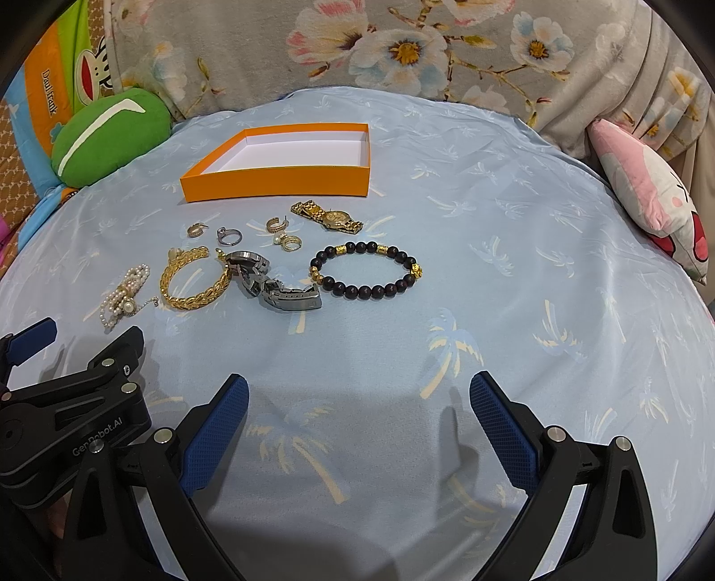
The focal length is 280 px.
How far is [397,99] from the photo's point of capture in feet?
1.550

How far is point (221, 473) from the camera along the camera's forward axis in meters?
0.097

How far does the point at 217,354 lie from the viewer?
0.141 meters

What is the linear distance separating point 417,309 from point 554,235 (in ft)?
0.694

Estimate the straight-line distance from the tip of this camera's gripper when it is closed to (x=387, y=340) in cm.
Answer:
3.2

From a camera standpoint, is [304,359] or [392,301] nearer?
[304,359]

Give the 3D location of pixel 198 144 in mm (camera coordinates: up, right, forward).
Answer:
(302, -311, 408)

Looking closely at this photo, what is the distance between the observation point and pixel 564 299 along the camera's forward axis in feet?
0.593

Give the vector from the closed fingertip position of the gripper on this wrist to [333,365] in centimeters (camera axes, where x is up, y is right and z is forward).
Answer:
(0.3, -1.5, 1.2)

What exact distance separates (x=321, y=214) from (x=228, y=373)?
15.4cm

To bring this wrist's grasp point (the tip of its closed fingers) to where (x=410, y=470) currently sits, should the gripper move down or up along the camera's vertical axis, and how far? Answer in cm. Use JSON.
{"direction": "down", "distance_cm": 3.9}

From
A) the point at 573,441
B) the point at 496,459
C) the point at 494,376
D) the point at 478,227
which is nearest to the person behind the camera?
the point at 573,441

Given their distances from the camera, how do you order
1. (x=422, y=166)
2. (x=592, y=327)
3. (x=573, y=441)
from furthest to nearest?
(x=422, y=166)
(x=592, y=327)
(x=573, y=441)

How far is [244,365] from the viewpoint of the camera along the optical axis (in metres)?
0.138

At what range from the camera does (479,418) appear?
100 mm

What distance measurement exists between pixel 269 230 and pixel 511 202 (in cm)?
27.8

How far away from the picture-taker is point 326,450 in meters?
0.111

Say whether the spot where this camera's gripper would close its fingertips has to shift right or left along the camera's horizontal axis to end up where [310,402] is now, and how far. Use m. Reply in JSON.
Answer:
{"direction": "left", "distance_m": 0.025}

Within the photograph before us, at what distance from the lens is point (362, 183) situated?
0.817 ft

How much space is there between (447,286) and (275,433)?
141 mm

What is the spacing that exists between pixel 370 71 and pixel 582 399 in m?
0.682

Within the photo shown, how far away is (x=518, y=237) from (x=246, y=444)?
27.6cm

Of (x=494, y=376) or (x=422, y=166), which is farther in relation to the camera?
(x=422, y=166)

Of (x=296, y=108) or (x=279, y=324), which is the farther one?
(x=296, y=108)

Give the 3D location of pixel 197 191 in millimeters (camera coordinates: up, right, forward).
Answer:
(120, -177, 249)

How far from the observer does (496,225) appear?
0.806 feet

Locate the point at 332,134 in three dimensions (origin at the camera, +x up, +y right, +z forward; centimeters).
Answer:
(26.5, -4.2, 38.4)
